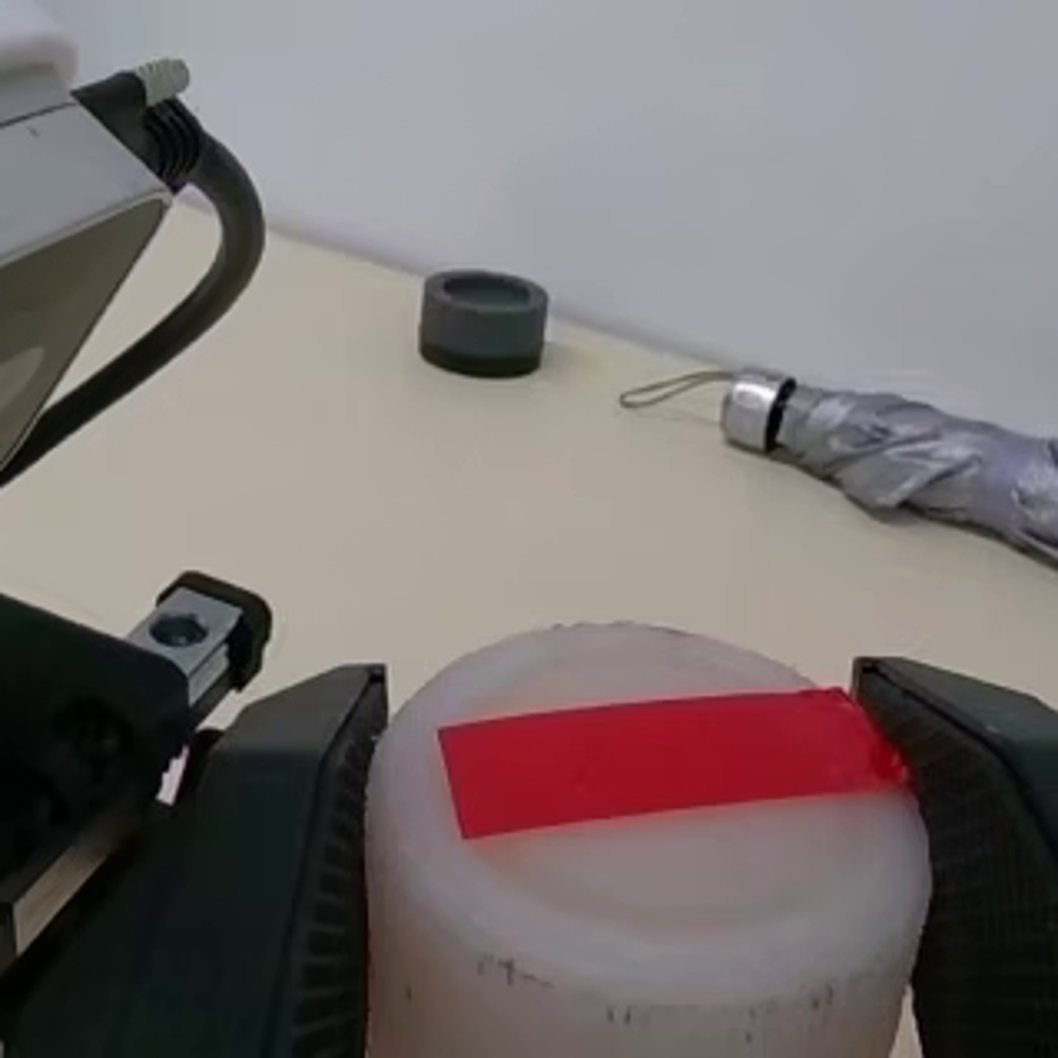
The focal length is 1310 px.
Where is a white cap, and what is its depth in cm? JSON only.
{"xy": [631, 1013], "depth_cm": 7.6}
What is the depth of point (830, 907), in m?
0.080
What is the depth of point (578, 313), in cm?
71.4
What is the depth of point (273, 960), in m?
0.065
